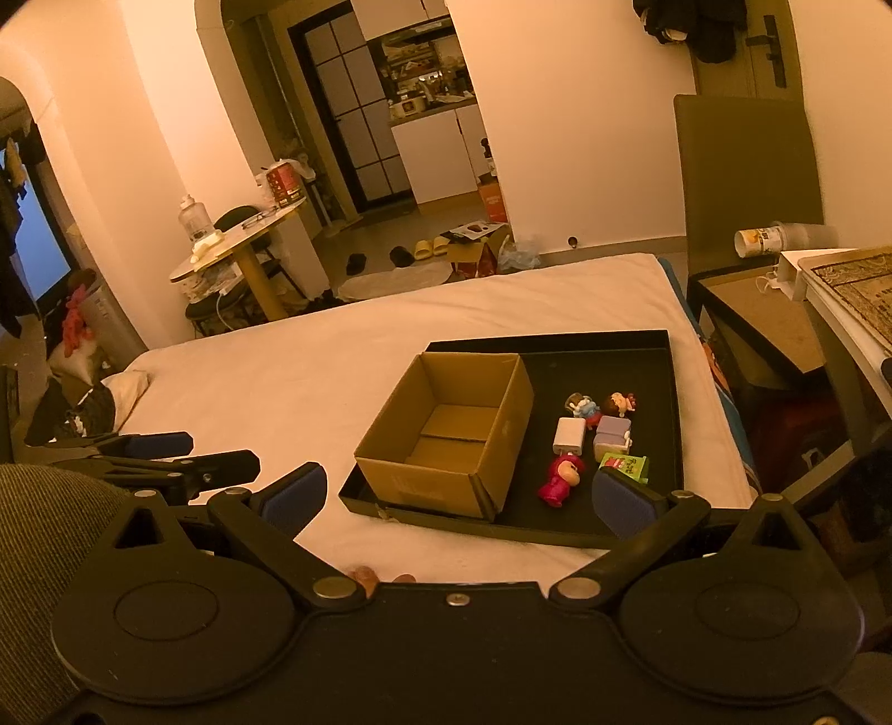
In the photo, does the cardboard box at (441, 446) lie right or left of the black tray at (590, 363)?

Left.

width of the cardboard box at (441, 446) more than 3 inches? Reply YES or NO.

YES.

